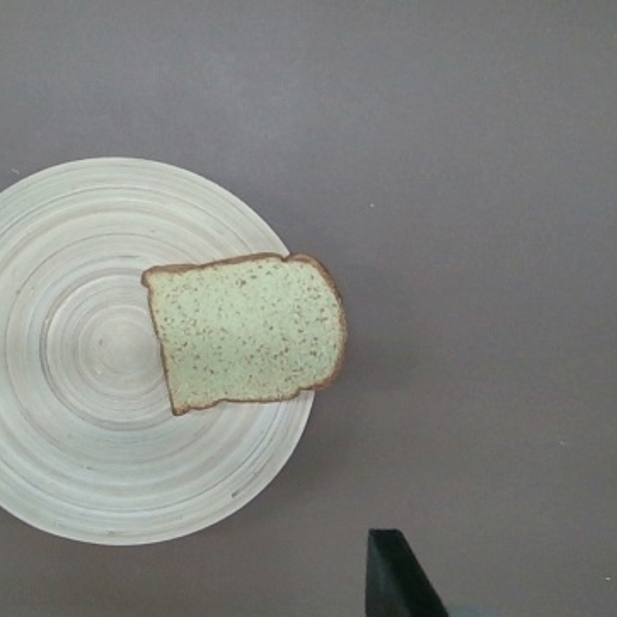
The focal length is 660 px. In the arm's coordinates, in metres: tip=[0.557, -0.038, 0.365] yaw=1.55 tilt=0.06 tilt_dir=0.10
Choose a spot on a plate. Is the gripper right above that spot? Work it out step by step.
Plate: at (38, 345)
Where the gripper would land: (199, 310)
Offset right in the image ≈ -0.128 m
Offset up in the image ≈ -0.030 m
Image right, in the arm's axes = (cos(yaw), sin(yaw)) = (cos(1.55), sin(1.55)) = (0.021, 1.000)
Image up, in the arm's axes = (-sin(yaw), cos(yaw)) = (-1.000, 0.021)
Move = offset right · image right + offset up · image up = -0.128 · (0.021, 1.000) + (-0.030) · (-1.000, 0.021) = (0.027, -0.129) m
Target = tip + move = (0.557, -0.038) + (0.027, -0.129) = (0.584, -0.167) m
Distance to move = √(0.027² + (-0.129)²) = 0.132 m
Lined up (within 0.02 m)? 0.132 ≥ 0.02, so no
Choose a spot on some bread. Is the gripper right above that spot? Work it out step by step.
Bread: at (251, 328)
Where the gripper would land: (199, 310)
Offset right in the image ≈ 0.038 m
Offset up in the image ≈ -0.011 m
Image right, in the arm's axes = (cos(yaw), sin(yaw)) = (cos(1.55), sin(1.55)) = (0.021, 1.000)
Image up, in the arm's axes = (-sin(yaw), cos(yaw)) = (-1.000, 0.021)
Move = offset right · image right + offset up · image up = 0.038 · (0.021, 1.000) + (-0.011) · (-1.000, 0.021) = (0.012, 0.038) m
Target = tip + move = (0.557, -0.038) + (0.012, 0.038) = (0.569, 0.000) m
Distance to move = √(0.012² + 0.038²) = 0.040 m
Lined up (within 0.02 m)? 0.040 ≥ 0.02, so no
